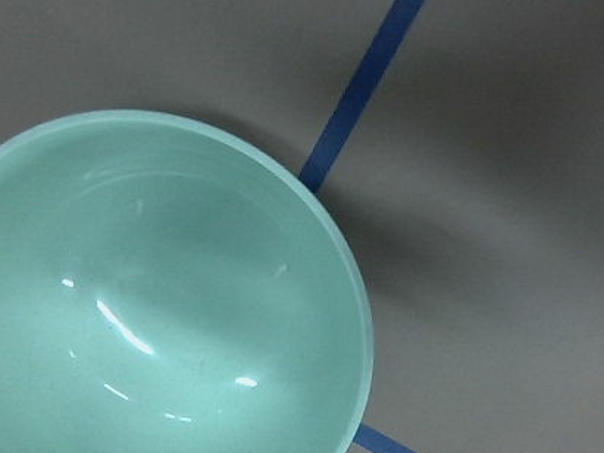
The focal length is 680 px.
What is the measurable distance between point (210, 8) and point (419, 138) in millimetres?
91

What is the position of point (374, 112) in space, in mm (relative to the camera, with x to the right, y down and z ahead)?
(27, -43, 260)

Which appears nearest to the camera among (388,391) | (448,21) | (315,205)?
(315,205)

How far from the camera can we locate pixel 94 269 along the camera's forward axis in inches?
10.44

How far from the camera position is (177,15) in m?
0.264

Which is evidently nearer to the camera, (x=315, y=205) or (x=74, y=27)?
(x=315, y=205)

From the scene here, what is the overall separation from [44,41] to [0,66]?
0.066 ft

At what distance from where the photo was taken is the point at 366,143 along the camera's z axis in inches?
10.32

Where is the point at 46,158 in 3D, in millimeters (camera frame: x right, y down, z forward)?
(-78, -21, 217)

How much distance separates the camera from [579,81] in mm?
249

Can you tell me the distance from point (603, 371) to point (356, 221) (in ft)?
0.382

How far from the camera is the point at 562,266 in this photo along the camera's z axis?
0.260 metres

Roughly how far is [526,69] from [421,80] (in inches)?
1.53

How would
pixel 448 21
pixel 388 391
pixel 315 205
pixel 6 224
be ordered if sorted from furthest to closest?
pixel 388 391 → pixel 448 21 → pixel 6 224 → pixel 315 205

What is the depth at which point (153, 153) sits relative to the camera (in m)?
0.235

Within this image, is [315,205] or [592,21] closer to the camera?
[315,205]

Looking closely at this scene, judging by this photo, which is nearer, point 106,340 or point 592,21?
point 592,21

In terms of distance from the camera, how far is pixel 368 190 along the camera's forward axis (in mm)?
265

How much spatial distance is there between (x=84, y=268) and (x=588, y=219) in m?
0.193

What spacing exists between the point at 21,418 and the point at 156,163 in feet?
0.327

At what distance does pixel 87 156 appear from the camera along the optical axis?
0.228m

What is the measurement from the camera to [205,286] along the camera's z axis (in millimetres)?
267

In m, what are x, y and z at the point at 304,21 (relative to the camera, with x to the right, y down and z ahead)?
(0.001, -0.075, 0.258)
